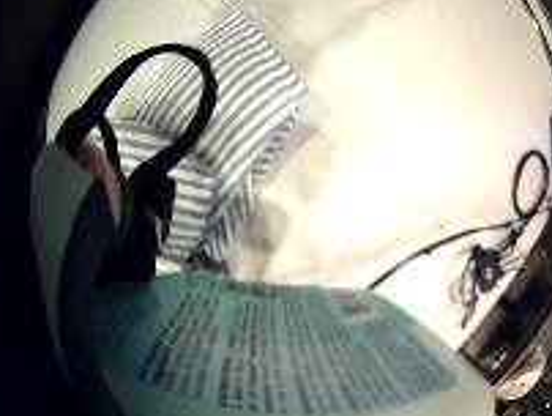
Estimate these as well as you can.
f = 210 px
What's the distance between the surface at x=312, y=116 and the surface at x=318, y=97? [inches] 0.8
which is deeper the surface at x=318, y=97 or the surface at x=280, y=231 surface at x=280, y=231
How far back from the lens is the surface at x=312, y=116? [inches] 8.1
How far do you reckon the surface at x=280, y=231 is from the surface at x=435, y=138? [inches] 8.8
